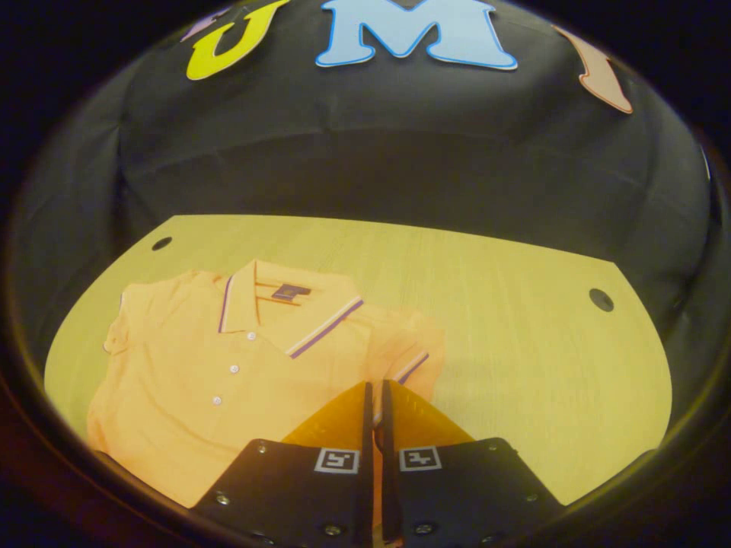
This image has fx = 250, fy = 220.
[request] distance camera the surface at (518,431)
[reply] 13.5 centimetres
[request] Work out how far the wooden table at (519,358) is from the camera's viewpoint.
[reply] 19.8 centimetres
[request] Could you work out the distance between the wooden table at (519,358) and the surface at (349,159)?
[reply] 42.3 centimetres
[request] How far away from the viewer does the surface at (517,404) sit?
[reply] 15.8 centimetres
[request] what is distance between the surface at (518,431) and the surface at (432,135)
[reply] 45.6 centimetres
